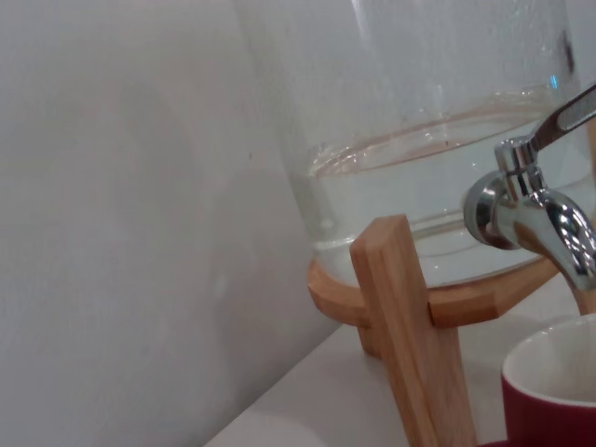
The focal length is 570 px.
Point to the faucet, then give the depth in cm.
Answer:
(535, 219), 20.8 cm

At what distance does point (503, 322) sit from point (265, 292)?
17.1 cm

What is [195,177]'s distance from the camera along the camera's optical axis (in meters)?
0.378

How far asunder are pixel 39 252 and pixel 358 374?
0.220m

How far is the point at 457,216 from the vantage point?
243 mm

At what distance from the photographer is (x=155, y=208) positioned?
0.356 m

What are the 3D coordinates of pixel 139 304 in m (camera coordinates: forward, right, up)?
(0.348, -0.093, -0.048)

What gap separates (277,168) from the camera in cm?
43.8

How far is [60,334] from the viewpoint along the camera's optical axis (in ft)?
1.022

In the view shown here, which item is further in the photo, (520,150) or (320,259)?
(320,259)

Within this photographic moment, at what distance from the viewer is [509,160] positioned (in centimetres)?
20.7

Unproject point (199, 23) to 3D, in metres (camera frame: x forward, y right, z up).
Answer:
(0.379, -0.061, 0.135)

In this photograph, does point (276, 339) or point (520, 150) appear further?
point (276, 339)

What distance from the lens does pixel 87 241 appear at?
1.057 ft

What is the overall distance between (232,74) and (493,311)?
252 mm

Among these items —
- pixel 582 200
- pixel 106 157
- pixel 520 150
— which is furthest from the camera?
pixel 106 157

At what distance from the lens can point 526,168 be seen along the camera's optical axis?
0.206 m

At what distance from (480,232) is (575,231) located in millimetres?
40
